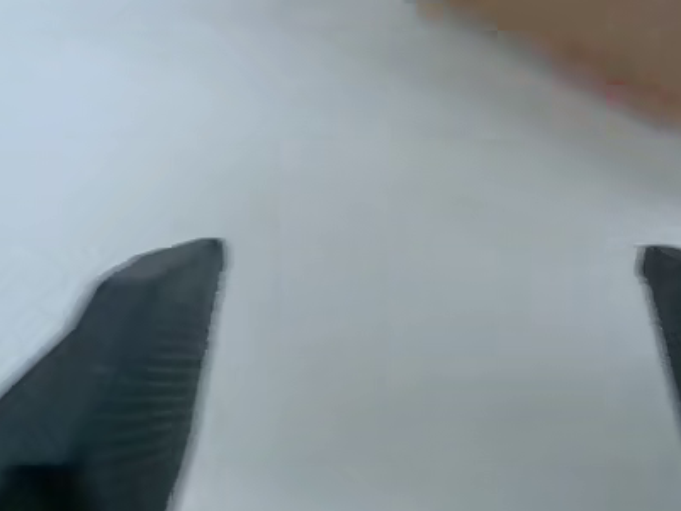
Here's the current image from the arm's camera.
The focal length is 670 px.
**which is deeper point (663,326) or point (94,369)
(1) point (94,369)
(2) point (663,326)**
2

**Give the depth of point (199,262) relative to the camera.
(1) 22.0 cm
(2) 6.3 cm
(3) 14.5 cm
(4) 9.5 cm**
4

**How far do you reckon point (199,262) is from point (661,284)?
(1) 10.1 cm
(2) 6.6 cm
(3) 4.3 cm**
2

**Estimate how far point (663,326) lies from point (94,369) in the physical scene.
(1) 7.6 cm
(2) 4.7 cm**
1

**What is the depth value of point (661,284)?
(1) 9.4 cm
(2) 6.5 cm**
1

